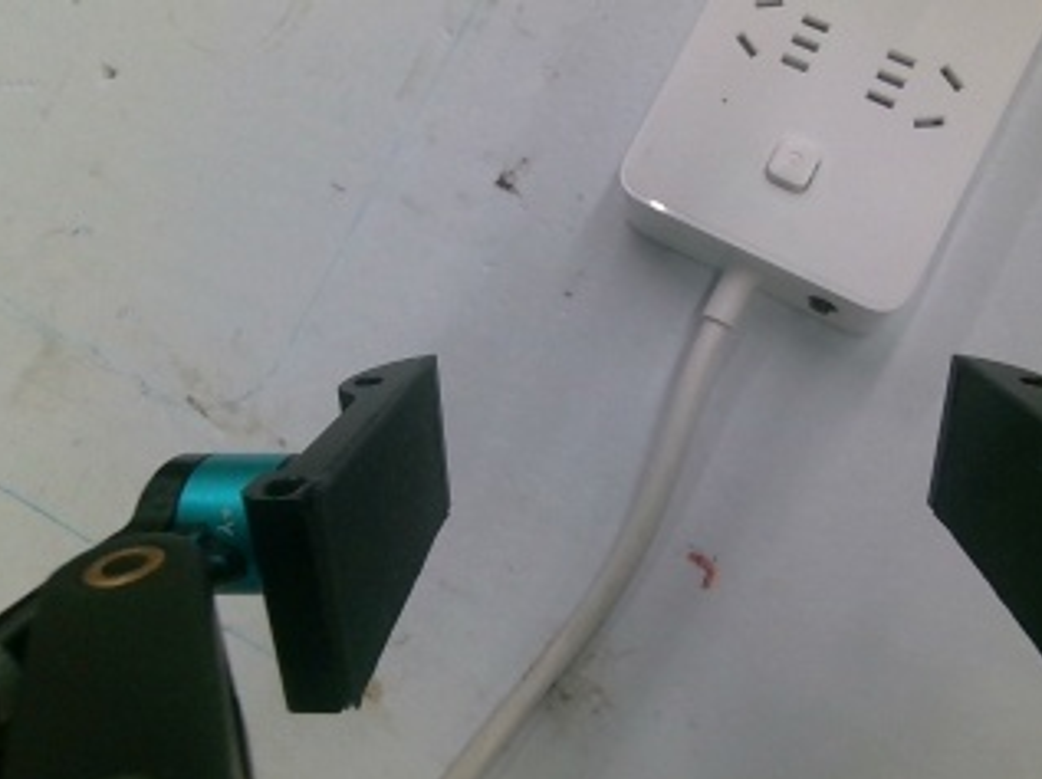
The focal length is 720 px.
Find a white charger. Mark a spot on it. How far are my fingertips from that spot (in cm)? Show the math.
Where the fingertips would meet: pixel (688, 441), depth ≈ 11.4 cm
White charger: pixel (810, 146), depth ≈ 19.0 cm
Ahead = object depth - fingertip depth = 19.0 - 11.4 = 7.6 cm
Right of the fingertips ≈ 3.9 cm
Down from the fingertips ≈ -7.4 cm
Straight-line distance = sqrt(ahead^2 + right^2 + down^2) = sqrt(7.6^2 + 3.9^2 + (-7.4)^2) = 11.3 cm
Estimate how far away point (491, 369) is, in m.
0.23
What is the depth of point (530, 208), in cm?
23.0
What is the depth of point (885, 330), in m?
0.21
